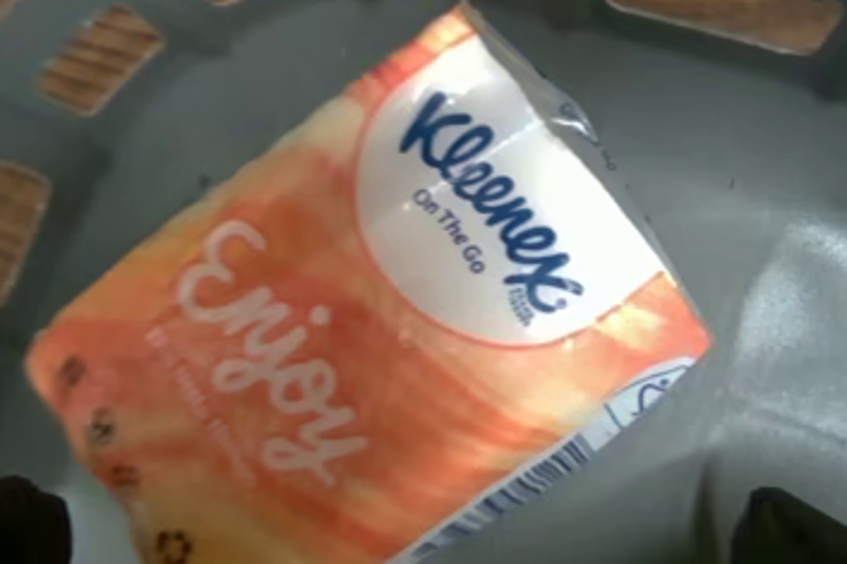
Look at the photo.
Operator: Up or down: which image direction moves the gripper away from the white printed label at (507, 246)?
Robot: Down
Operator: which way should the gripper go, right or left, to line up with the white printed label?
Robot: Right
